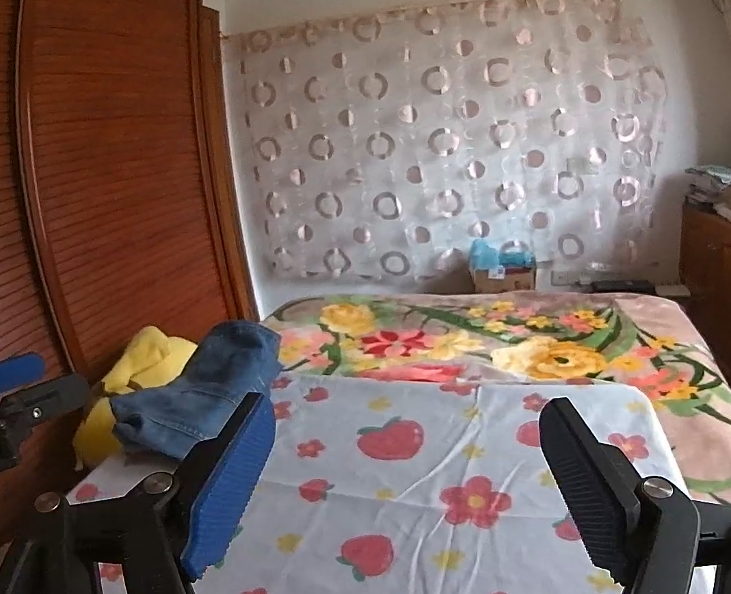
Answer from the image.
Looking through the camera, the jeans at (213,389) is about 52.3 cm away.
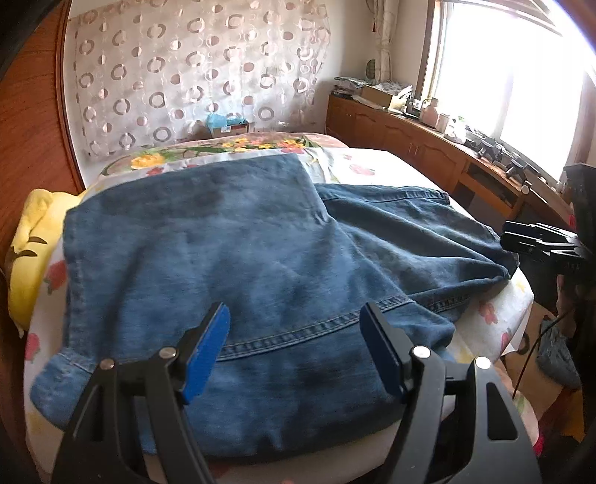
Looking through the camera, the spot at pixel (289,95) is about 174.6 cm away.
